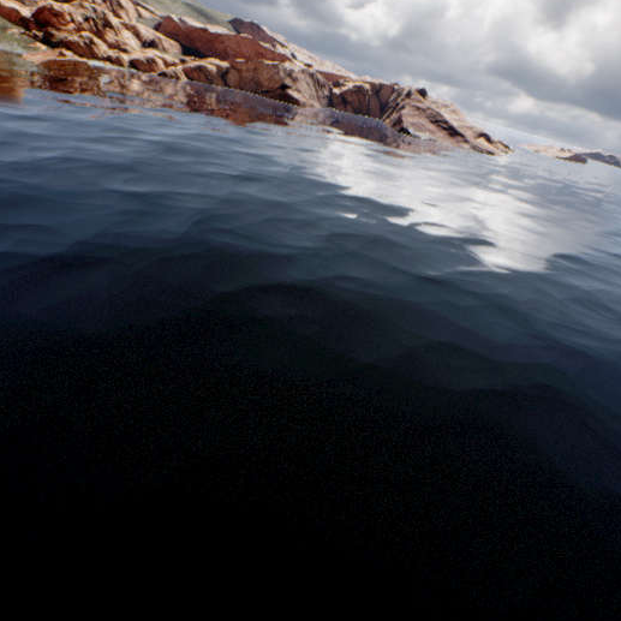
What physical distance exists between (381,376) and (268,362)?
14.0ft

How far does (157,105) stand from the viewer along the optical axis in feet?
189

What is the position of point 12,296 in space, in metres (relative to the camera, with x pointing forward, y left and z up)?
(14.65, 10.66, 0.46)

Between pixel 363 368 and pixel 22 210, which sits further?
pixel 22 210

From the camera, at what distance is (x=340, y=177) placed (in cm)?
4234

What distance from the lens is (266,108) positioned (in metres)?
82.3

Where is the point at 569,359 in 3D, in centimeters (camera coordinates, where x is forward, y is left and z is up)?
(1794, -1275, -242)

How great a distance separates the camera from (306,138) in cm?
6004

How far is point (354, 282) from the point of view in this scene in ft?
68.2

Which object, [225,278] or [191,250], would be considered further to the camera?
[191,250]

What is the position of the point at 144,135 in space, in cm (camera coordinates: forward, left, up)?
(4027, 1610, 1703)

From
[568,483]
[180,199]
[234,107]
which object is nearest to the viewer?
[568,483]

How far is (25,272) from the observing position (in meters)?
16.1

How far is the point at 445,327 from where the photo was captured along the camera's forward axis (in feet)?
60.7

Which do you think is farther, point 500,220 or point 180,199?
point 500,220

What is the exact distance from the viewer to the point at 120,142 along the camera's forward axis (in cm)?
3616

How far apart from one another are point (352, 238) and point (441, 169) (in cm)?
4341

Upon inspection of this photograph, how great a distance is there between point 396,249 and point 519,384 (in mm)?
13676

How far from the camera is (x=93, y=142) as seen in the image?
34354 mm

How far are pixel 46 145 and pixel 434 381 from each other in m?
32.8

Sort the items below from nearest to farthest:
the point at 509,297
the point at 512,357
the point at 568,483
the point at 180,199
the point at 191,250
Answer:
the point at 568,483, the point at 512,357, the point at 191,250, the point at 509,297, the point at 180,199

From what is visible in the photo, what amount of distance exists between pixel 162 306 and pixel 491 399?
44.1ft

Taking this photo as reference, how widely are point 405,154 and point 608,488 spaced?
6643cm
